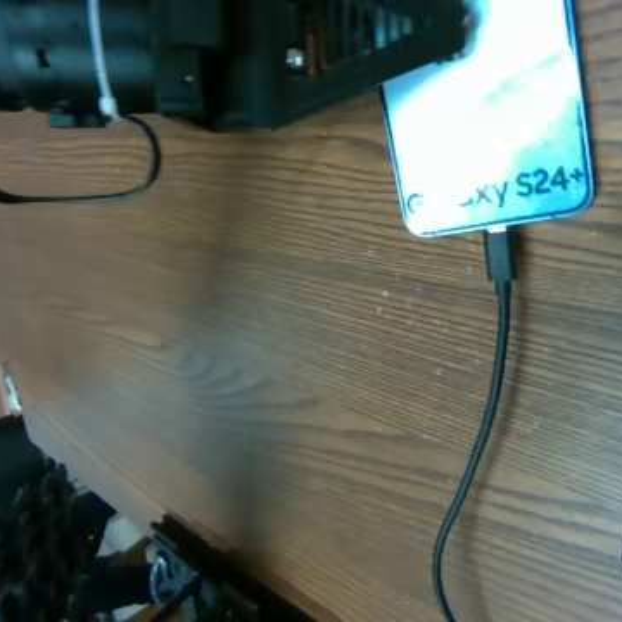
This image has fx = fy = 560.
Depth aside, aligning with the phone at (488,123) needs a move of 1.7 inches right and 1.8 inches up.
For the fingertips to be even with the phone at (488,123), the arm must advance 6.2 inches.
